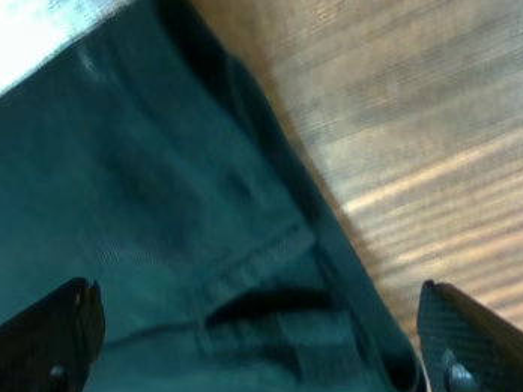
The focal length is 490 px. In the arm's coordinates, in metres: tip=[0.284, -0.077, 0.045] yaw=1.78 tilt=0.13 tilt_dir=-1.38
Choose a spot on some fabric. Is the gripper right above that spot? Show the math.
Fabric: pixel (119, 177)
Where the gripper would land: (283, 170)
Error right in the picture ~ -0.052 m
Error up in the picture ~ -0.007 m
Picture right, in the arm's axes = (cos(yaw), sin(yaw)) = (cos(1.78), sin(1.78)) = (-0.208, 0.978)
Picture up, in the arm's axes = (-sin(yaw), cos(yaw)) = (-0.978, -0.208)
Move = error right * picture right + error up * picture up = -0.052 * (-0.208, 0.978) + (-0.007) * (-0.978, -0.208) = (0.018, -0.049) m
New position = tip + move = (0.284, -0.077) + (0.018, -0.049) = (0.302, -0.126) m
Length of the move = sqrt(0.018**2 + (-0.049)**2) = 0.052 m
Lined up (within 0.02 m)? 0.052 >= 0.02, so no
